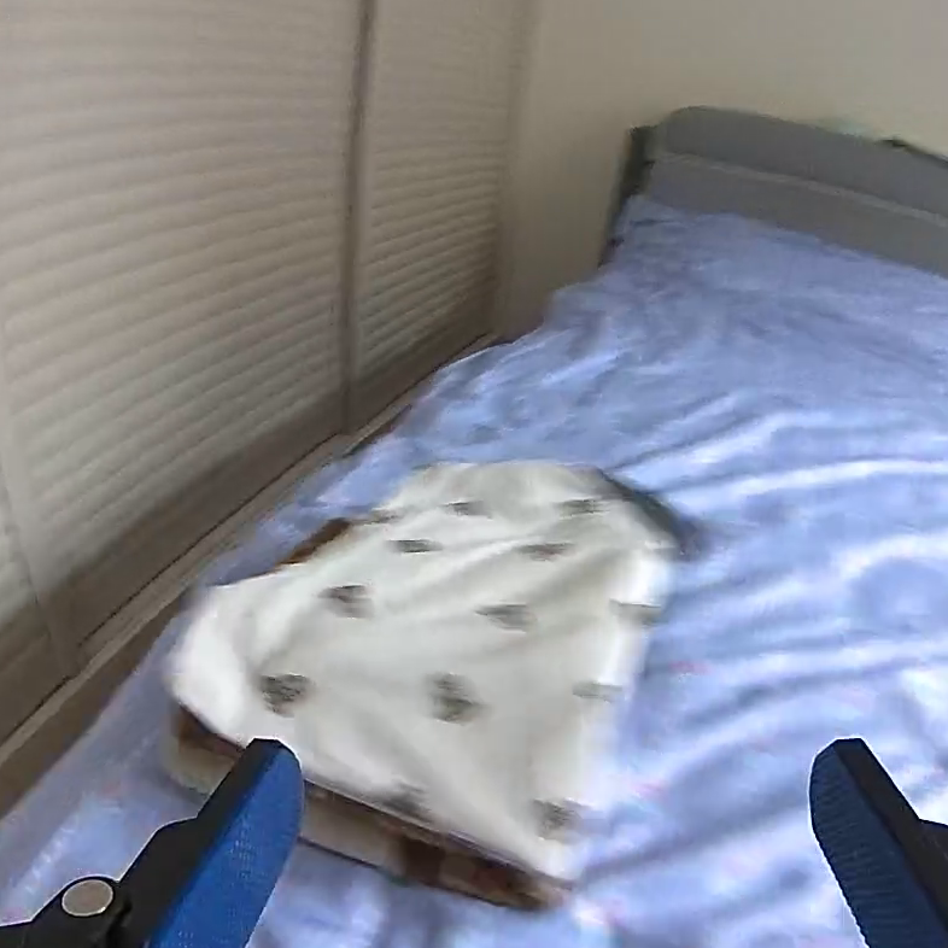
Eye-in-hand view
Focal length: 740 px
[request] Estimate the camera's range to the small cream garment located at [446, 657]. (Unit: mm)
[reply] 300 mm
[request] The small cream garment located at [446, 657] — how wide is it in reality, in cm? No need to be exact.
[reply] 16 cm
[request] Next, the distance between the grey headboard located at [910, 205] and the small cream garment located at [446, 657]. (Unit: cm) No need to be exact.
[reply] 186 cm
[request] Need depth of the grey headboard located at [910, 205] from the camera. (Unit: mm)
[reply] 1596 mm
